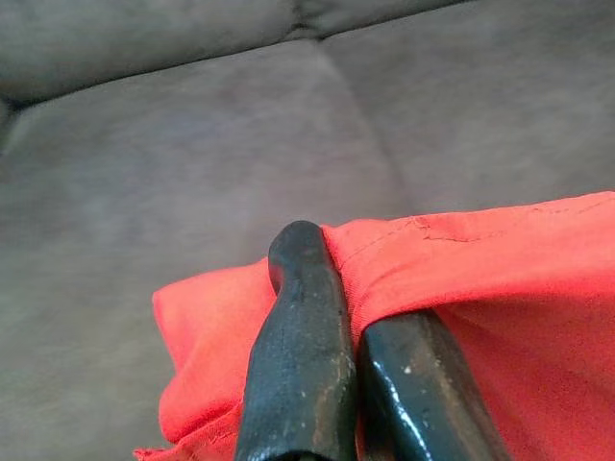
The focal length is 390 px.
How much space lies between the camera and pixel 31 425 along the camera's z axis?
324 millimetres

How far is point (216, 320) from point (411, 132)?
0.39 m

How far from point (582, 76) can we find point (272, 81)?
0.37m

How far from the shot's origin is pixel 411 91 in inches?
18.71

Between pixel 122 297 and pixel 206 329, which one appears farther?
pixel 122 297

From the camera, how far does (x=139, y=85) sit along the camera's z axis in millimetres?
535

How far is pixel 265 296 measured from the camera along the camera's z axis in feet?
0.34

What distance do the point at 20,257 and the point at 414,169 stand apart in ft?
1.36

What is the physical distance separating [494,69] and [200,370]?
0.51 meters

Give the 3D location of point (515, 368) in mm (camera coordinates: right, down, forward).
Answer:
(45, 30, 85)

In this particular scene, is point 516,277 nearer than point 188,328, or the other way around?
point 516,277

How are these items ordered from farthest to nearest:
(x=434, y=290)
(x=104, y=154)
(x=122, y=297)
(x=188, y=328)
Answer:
(x=104, y=154)
(x=122, y=297)
(x=188, y=328)
(x=434, y=290)

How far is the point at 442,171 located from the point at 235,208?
0.713 ft

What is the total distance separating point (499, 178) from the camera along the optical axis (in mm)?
393

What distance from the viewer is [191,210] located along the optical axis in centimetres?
39.0

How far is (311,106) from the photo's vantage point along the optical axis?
47.2cm

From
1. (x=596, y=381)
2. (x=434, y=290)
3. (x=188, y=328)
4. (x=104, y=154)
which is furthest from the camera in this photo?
(x=104, y=154)

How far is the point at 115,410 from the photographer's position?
320mm

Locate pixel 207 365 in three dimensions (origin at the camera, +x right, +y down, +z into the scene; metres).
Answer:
(-0.024, 0.031, 0.091)

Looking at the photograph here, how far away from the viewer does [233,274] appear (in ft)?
0.38

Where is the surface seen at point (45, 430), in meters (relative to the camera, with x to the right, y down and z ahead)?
(-0.221, 0.165, 0.320)

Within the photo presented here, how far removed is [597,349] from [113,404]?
0.35m

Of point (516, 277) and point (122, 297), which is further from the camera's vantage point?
point (122, 297)
